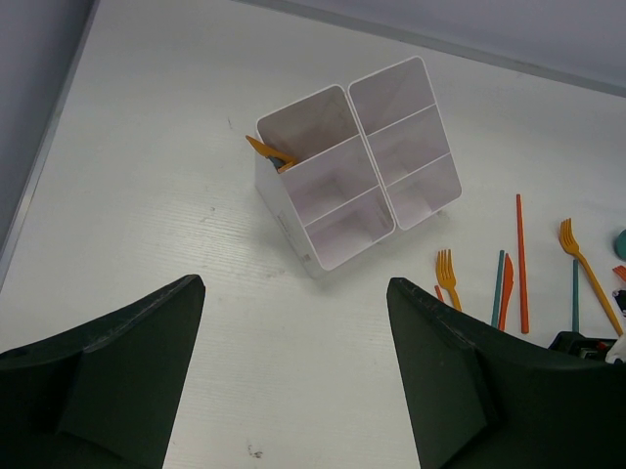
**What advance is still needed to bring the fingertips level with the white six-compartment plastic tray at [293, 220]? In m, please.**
0.171 m

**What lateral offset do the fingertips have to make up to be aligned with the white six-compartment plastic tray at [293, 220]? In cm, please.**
Left: 1.1 cm

